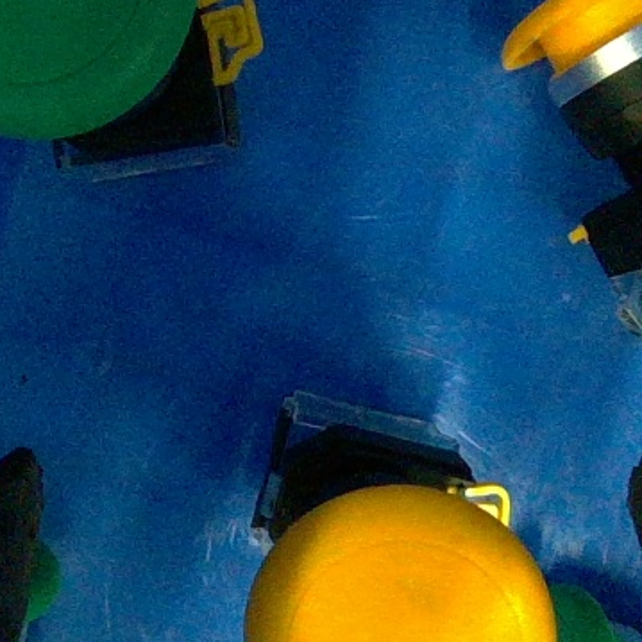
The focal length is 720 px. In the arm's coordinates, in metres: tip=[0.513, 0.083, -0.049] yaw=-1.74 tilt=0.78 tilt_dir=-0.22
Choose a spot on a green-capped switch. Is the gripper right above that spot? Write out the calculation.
Green-capped switch: pixel (38, 0)
Going straight down, the gripper lands at: (291, 471)
Error right in the image ≈ -0.039 m
Error up in the image ≈ 0.053 m
Image right, in the arm's axes = (cos(yaw), sin(yaw)) = (cos(-1.74), sin(-1.74)) = (-0.168, -0.986)
Image up, in the arm's axes = (-sin(yaw), cos(yaw)) = (0.986, -0.168)
Move = error right * image right + error up * image up = -0.039 * (-0.168, -0.986) + 0.053 * (0.986, -0.168) = (0.059, 0.030) m
Target = tip + move = (0.513, 0.083) + (0.059, 0.030) = (0.572, 0.113) m
Length of the move = sqrt(0.059^2 + 0.030^2) = 0.066 m
Lined up (within 0.02 m)? 0.066 >= 0.02, so no
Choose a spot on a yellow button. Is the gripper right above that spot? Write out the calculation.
Yellow button: pixel (399, 625)
Going straight down, the gripper lands at: (291, 471)
Error right in the image ≈ 0.007 m
Error up in the image ≈ -0.018 m
Image right, in the arm's axes = (cos(yaw), sin(yaw)) = (cos(-1.74), sin(-1.74)) = (-0.168, -0.986)
Image up, in the arm's axes = (-sin(yaw), cos(yaw)) = (0.986, -0.168)
Move = error right * image right + error up * image up = 0.007 * (-0.168, -0.986) + (-0.018) * (0.986, -0.168) = (-0.019, -0.004) m
Target = tip + move = (0.513, 0.083) + (-0.019, -0.004) = (0.494, 0.079) m
Length of the move = sqrt((-0.019)^2 + (-0.004)^2) = 0.019 m
Lined up (within 0.02 m)? 0.019 < 0.02, so yes
